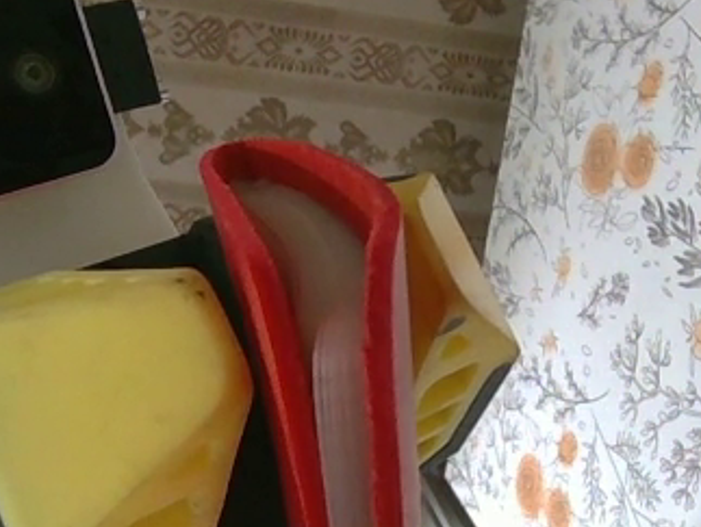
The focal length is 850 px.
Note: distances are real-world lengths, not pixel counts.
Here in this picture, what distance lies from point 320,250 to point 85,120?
10.2 cm

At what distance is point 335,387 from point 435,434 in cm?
6.9

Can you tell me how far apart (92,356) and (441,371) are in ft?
0.152

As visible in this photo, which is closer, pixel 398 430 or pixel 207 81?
pixel 398 430

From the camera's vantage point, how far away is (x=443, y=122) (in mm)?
683

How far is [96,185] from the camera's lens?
171 mm

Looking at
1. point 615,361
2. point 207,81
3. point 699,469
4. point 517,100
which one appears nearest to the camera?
point 699,469

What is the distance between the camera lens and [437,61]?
2.202 feet

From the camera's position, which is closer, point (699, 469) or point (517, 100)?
point (699, 469)

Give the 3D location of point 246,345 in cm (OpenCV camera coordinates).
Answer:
(-1.2, 0.9, 9.5)

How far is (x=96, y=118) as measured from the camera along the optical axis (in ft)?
0.563

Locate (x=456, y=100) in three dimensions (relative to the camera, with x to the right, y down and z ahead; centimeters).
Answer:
(8.4, -12.7, 68.0)

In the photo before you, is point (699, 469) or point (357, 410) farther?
point (699, 469)

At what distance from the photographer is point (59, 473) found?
0.093 m

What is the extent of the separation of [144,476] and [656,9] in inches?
16.19

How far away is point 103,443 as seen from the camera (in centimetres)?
9.3

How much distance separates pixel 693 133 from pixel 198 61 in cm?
37.5

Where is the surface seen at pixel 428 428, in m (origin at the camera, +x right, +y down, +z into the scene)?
(0.012, 0.026, 0.131)

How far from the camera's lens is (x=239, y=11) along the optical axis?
635mm

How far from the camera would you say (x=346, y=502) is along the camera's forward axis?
0.069m

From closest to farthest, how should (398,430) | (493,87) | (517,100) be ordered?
1. (398,430)
2. (517,100)
3. (493,87)

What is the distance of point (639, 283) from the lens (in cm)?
42.4
